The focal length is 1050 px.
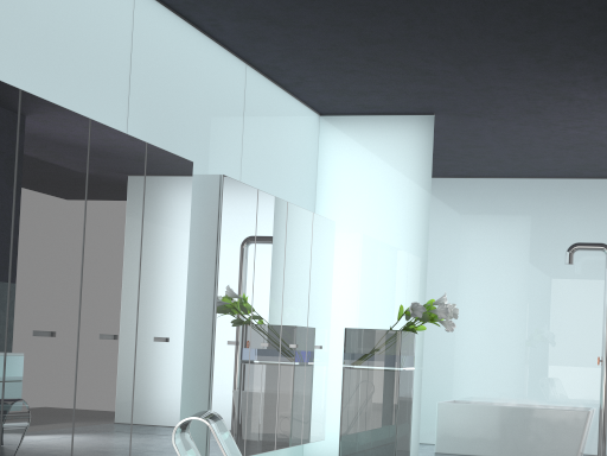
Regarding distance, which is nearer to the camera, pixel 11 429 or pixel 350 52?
pixel 11 429

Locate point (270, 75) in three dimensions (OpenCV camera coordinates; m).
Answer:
(-0.29, -1.40, 10.02)

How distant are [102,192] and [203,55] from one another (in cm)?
255

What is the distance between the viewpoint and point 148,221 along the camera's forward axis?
713 cm

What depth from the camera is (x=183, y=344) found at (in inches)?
299

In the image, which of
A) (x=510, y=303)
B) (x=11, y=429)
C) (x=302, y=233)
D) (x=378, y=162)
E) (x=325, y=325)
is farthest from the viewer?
(x=510, y=303)

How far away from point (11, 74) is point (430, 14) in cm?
310

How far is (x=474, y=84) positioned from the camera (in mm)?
9806

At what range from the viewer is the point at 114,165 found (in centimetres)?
672

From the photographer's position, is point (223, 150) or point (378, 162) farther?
point (378, 162)

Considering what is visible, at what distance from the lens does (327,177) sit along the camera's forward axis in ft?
37.3

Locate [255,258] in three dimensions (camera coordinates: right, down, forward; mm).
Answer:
(-393, 255, 8824)

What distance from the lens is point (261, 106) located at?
9.97 metres

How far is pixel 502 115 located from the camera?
35.9 ft

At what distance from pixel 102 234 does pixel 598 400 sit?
360 inches

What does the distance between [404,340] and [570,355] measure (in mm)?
4659

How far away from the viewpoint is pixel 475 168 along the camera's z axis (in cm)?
1405

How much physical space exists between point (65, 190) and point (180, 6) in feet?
8.19

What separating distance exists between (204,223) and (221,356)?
3.37 feet

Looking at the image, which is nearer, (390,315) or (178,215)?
(178,215)

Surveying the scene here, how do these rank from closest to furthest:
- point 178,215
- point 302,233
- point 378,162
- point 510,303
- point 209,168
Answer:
point 178,215 < point 209,168 < point 302,233 < point 378,162 < point 510,303

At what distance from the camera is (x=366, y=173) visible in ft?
36.9

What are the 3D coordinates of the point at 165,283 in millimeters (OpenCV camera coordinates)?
(-938, 383, 7340)
